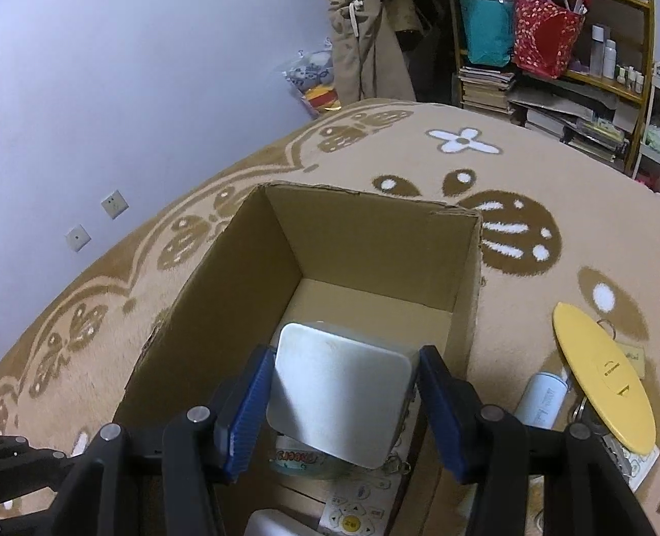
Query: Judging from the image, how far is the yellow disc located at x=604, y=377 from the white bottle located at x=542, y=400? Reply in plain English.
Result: A string stretched from the yellow disc located at x=604, y=377 to the white bottle located at x=542, y=400 would measure 5.6 centimetres.
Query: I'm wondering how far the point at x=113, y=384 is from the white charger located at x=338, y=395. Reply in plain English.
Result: distance from the white charger located at x=338, y=395 to the point at x=113, y=384 is roughly 28.7 centimetres
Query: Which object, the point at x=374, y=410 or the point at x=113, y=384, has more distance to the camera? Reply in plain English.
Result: Of the point at x=374, y=410 and the point at x=113, y=384, the one sitting further away is the point at x=113, y=384.
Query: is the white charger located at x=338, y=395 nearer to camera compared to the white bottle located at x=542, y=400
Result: yes
